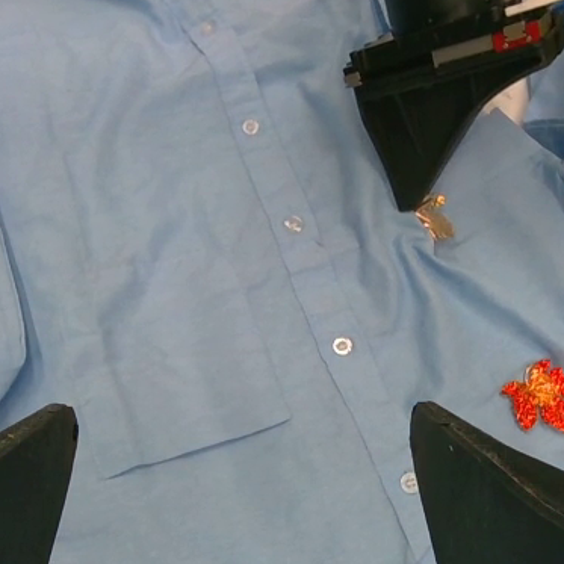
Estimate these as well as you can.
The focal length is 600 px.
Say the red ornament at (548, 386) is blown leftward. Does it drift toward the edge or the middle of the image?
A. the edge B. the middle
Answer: B
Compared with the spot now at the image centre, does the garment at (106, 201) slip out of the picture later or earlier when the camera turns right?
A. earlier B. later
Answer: A
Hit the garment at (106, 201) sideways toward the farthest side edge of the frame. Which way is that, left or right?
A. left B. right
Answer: B
